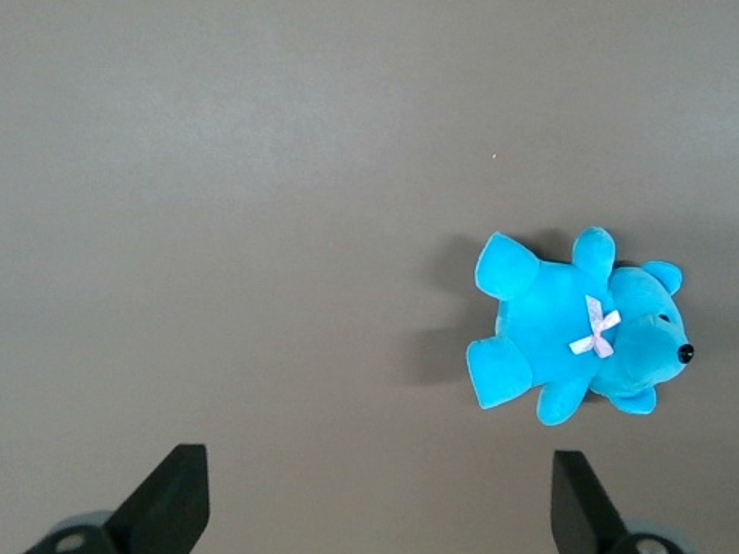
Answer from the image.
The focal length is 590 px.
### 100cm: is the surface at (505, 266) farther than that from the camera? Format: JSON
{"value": false}

